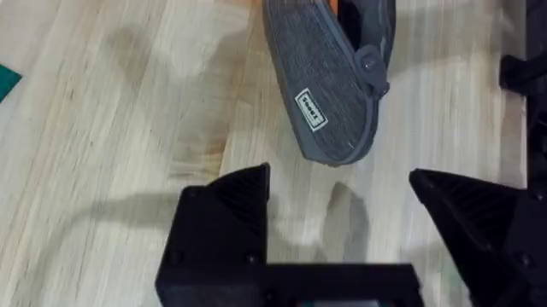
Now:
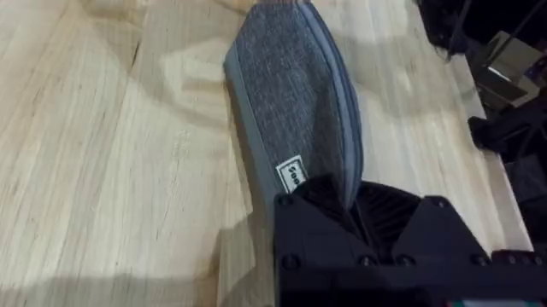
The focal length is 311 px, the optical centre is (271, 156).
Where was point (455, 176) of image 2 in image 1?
[465, 111]
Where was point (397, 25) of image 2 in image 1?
out of view
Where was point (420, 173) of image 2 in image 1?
[426, 103]
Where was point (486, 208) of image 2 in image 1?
[489, 145]
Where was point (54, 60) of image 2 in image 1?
out of view
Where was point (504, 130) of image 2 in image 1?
[537, 73]
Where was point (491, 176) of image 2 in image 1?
[506, 117]
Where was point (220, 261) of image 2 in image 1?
[228, 142]
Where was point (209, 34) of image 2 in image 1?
out of view
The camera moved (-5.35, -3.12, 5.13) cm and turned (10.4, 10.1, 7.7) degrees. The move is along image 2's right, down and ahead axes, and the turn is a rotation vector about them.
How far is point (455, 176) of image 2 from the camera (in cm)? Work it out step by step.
Same point in image 1: (465, 111)
Lens distortion: small
With the camera's turn undone = (465, 111) rotated by (-10.4, -10.1, -7.7) degrees = (390, 150)
Disparity in x = 390 − 455 = -65 px
Pixels from centre = 390 − 271 = 119 px
Depth = (focal length × move right − pixels from centre × move ahead) / disparity = (311 × (-5.35) − 119 × 5.13) / (-65) = (-1663.85 − 610.47) / (-65) = -2274.32 / (-65) = 35.0 cm
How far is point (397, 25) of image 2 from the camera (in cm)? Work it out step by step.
Same point in image 1: out of view, so can't triangulate
Estimated depth ≈ 42.4 cm
